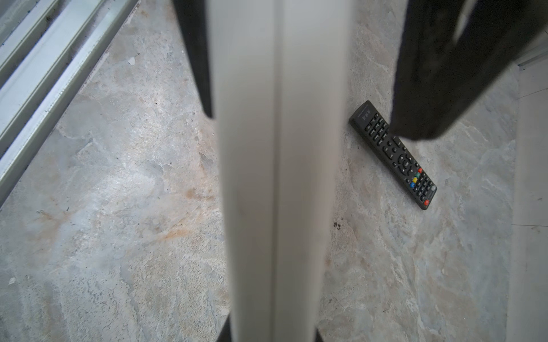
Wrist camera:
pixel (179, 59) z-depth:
22.4 cm.
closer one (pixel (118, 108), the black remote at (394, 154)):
Pixel (118, 108).
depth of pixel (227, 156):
5.2 cm.
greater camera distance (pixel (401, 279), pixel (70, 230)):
Pixel (401, 279).
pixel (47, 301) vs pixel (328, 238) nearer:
Pixel (47, 301).
